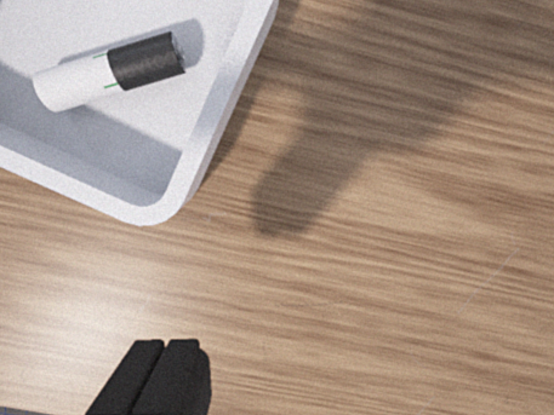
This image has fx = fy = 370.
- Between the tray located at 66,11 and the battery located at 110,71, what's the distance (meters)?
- 0.033 m
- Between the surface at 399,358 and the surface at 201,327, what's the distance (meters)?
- 0.094 m
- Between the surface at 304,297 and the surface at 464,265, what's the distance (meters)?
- 0.073 m
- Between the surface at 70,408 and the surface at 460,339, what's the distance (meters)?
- 0.188 m
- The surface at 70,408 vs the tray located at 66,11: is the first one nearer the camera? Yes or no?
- No
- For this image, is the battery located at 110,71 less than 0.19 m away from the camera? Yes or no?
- Yes
